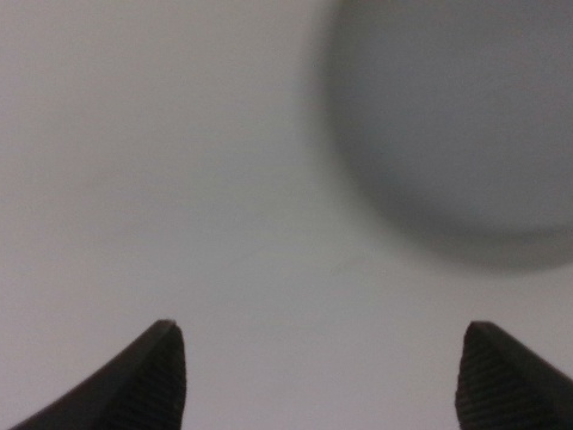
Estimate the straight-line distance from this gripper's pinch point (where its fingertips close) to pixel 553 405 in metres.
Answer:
0.050

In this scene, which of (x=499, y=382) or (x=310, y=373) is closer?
(x=499, y=382)

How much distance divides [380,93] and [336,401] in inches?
6.02

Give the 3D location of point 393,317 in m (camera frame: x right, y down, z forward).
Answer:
(0.051, 0.049, 0.259)

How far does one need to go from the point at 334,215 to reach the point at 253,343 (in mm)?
74

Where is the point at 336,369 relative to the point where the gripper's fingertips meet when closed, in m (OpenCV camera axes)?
(0.017, 0.041, 0.139)

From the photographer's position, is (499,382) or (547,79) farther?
(547,79)

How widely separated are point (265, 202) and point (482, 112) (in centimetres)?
11.6

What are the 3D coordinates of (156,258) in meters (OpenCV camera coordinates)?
(-0.066, 0.022, 0.274)

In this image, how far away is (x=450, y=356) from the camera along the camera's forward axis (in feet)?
0.832

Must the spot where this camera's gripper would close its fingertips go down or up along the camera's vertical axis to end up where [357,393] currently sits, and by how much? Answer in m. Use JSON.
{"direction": "down", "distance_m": 0.052}

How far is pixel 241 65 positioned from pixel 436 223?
0.424 feet

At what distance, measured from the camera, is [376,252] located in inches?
10.40

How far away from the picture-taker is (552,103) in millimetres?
264

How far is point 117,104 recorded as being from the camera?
0.943ft

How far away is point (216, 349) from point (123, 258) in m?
0.066

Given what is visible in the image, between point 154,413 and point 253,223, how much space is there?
17.8 centimetres

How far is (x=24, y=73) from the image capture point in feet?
0.966

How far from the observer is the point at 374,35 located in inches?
10.97

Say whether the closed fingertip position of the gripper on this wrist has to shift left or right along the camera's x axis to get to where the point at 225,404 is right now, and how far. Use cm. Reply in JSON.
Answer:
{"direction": "left", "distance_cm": 3.7}

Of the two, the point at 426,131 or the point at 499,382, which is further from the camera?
the point at 426,131

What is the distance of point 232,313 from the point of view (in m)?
0.266

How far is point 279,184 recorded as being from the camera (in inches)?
10.78

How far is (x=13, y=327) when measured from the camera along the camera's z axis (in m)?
0.275

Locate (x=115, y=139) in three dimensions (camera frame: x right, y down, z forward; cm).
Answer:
(-9.0, -4.0, 28.5)
